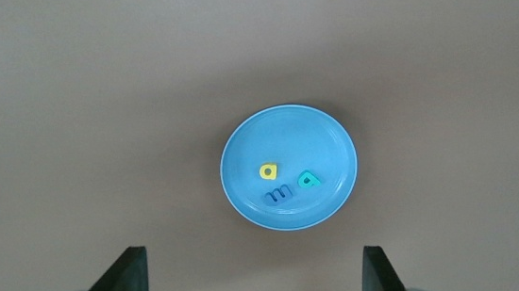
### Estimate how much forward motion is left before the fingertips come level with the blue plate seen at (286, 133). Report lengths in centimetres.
37.0 centimetres.

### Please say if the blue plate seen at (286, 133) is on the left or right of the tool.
Right.

